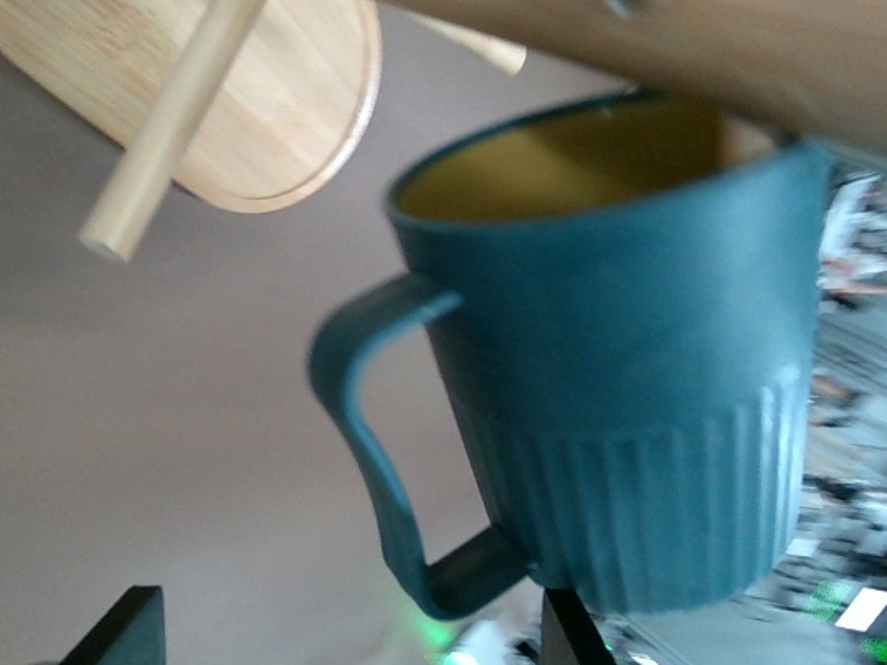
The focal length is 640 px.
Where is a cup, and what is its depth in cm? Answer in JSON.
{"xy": [610, 284], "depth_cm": 10.0}
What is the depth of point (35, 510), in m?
0.346
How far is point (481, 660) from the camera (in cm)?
123.8
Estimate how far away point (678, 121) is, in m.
0.112
